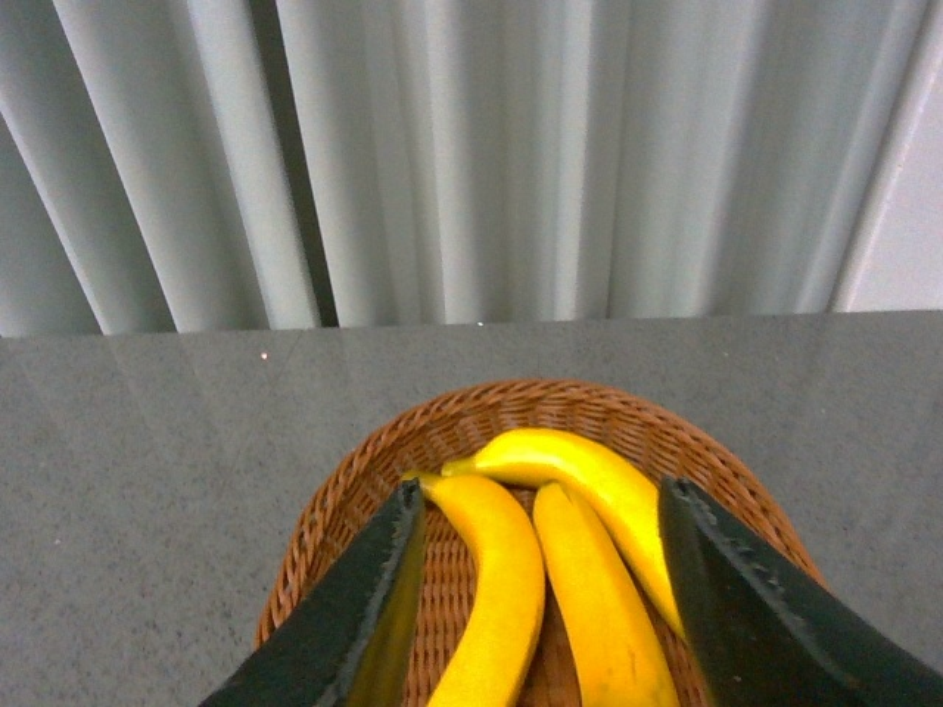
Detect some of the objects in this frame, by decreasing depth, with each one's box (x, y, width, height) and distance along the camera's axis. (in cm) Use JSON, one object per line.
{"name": "brown wicker basket", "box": [256, 380, 565, 327], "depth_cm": 38.8}
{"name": "yellow banana", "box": [442, 429, 242, 210], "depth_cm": 33.9}
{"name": "yellow banana", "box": [407, 473, 138, 234], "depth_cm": 25.9}
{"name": "yellow banana", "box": [533, 483, 146, 224], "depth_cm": 25.8}

